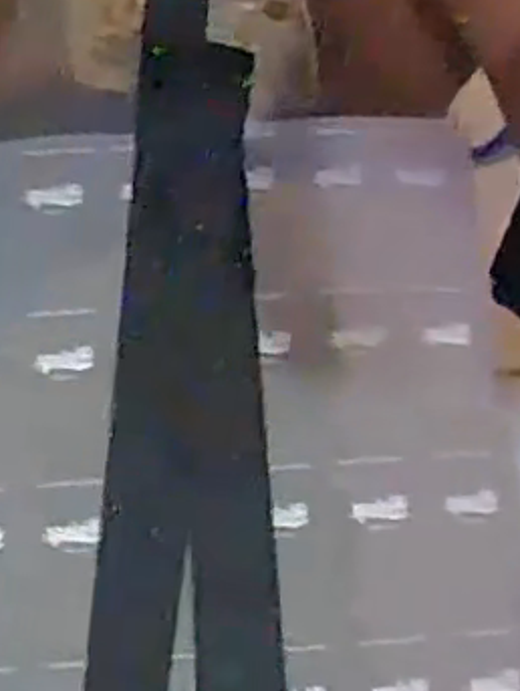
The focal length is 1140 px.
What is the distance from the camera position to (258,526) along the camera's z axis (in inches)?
15.97

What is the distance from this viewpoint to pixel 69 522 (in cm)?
40.3

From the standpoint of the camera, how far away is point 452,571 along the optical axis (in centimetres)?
41.4

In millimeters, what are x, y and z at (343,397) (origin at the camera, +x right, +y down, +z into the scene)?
(30, 19, 418)

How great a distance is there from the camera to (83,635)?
1.301 ft

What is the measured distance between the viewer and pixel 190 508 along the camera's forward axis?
16.01 inches

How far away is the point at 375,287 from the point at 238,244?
2.10 inches

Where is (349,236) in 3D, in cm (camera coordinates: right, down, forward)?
(3.3, -4.1, 43.1)

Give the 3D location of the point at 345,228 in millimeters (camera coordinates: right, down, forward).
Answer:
(32, -44, 432)

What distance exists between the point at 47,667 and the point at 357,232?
0.194 meters

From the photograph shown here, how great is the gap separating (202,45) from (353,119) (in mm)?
65

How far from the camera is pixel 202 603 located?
0.401 meters

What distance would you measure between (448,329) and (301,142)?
0.090m

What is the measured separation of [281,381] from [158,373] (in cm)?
4.5

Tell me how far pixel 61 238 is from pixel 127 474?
0.090 metres

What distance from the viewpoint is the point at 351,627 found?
400 mm

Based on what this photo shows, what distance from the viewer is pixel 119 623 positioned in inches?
15.68

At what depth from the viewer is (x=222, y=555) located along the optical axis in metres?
0.404
